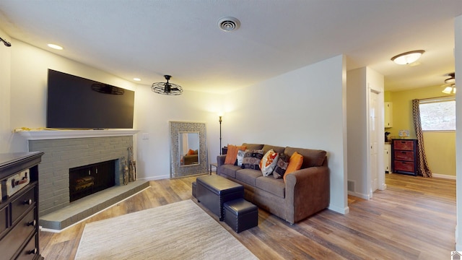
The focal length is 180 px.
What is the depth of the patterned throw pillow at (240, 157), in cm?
383.4
